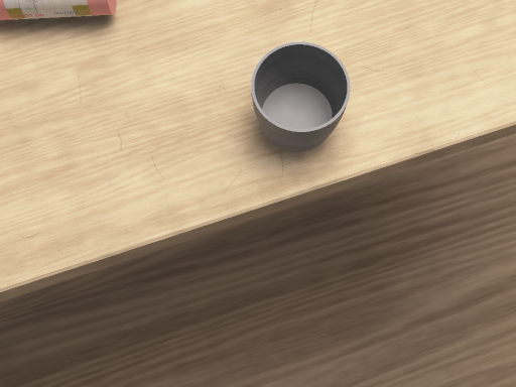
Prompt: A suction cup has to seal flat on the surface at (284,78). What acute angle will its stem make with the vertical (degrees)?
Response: 80

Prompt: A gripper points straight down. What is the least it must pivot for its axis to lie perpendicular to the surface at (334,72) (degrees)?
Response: 87

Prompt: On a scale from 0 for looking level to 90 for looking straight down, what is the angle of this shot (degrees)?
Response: 73

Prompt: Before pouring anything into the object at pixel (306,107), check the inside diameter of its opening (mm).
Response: 63

